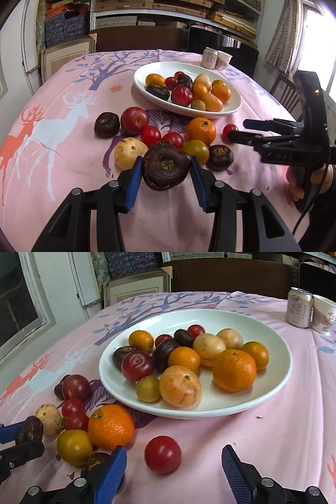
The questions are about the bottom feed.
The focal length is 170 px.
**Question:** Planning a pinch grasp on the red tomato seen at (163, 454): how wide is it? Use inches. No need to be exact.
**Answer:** Maybe 1 inch.

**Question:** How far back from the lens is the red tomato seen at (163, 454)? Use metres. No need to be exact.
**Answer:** About 0.13 metres.

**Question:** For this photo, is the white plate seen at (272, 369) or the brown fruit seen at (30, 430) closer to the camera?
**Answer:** The brown fruit, by the look of it.

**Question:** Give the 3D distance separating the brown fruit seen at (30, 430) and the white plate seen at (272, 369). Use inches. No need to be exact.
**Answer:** Roughly 11 inches in a straight line.

